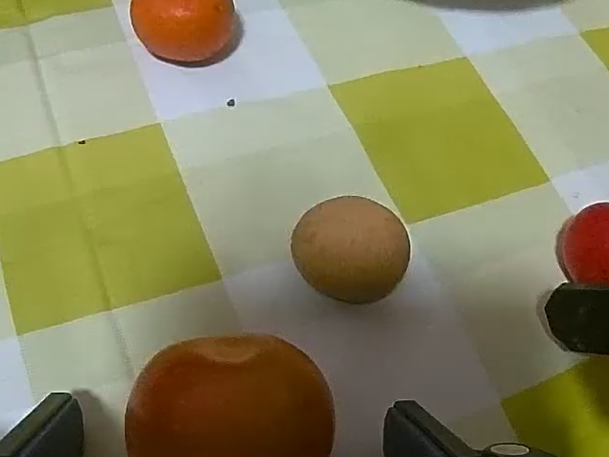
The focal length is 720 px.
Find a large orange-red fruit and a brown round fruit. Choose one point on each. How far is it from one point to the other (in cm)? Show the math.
Large orange-red fruit: pixel (231, 420), depth ~ 12.5 cm
Brown round fruit: pixel (348, 243), depth ~ 17.3 cm
Gap across the image ~ 4.2 cm
Depth gap = 17.3 - 12.5 = 4.8 cm
Total distance = sqrt(gap across the image**2 + depth gap**2) = sqrt(4.2**2 + 4.8**2) = 6.4 cm
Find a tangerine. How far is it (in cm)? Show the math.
Pixel: (183, 9)
Edge pixels: (129, 13), (234, 13)
Size in the image = 234 - 129 = 105 px
Physical size ~ 3.2 cm
Distance = focal length * physical size / size in the image = 720 * 3.2 / 105 = 21.9 cm
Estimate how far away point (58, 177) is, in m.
0.200
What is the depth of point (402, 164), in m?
0.212
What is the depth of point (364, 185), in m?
0.207
